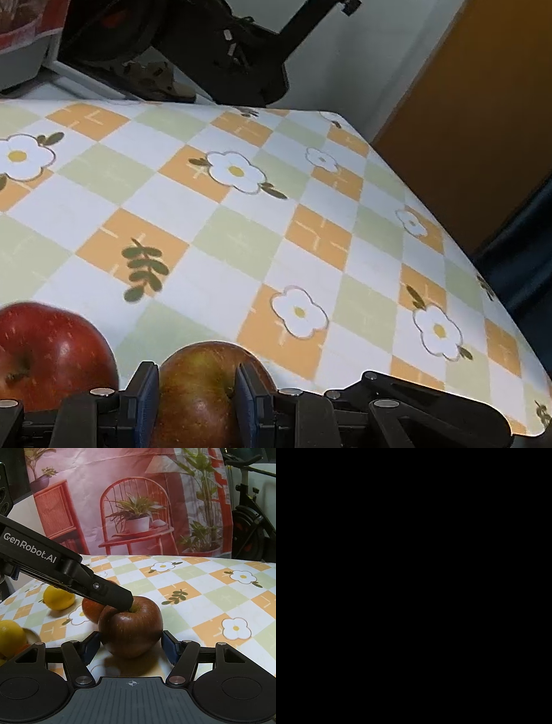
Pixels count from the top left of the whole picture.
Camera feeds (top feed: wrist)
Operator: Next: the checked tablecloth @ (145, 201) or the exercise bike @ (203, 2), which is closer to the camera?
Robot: checked tablecloth
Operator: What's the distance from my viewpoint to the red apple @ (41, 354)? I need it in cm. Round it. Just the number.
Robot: 14
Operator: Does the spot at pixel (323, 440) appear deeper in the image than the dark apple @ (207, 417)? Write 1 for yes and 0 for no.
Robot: 0
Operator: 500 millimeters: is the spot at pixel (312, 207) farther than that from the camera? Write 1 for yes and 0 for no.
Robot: 0
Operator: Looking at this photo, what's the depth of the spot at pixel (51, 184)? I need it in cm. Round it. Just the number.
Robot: 27
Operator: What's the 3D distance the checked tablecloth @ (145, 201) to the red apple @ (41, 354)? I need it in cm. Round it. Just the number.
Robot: 17
